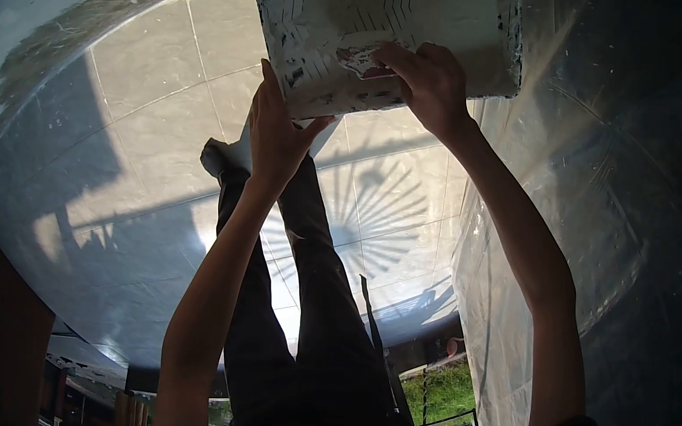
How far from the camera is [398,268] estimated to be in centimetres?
140.0

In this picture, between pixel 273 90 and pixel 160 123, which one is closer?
pixel 273 90

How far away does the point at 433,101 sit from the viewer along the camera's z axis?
26.8cm

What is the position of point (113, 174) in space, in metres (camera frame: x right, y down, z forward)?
(-0.905, -0.141, 0.785)

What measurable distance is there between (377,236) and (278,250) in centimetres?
44.7

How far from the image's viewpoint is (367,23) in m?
0.300

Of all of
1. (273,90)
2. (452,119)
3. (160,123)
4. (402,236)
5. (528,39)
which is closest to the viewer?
(452,119)

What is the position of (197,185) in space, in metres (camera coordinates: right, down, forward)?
(-0.531, -0.098, 0.900)

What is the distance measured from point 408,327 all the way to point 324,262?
160.8cm

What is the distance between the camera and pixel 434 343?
193.0 cm

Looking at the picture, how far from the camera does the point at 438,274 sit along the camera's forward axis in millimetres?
1496

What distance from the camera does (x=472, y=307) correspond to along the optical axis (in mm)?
1067

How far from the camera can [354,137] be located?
899 millimetres

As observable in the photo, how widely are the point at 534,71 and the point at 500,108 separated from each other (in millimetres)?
223

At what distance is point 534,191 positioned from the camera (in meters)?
0.570

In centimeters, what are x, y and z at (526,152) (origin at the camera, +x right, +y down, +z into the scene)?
(48.5, -15.2, 57.6)

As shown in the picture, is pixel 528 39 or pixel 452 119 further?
pixel 528 39

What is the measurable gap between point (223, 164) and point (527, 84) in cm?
93.5

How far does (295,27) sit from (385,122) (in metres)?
0.641

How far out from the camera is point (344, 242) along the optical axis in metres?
1.192

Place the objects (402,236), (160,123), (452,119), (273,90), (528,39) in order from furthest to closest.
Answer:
(402,236), (160,123), (528,39), (273,90), (452,119)

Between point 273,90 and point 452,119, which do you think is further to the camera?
point 273,90

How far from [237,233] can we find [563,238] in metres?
0.623
